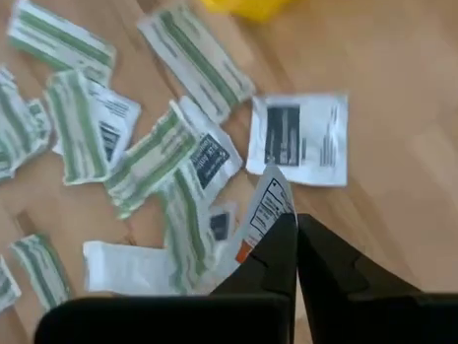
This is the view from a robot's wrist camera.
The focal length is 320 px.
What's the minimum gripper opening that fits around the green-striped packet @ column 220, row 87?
1.3 inches
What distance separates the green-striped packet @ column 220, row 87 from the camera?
7.7 inches
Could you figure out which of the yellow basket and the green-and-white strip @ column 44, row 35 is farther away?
the green-and-white strip
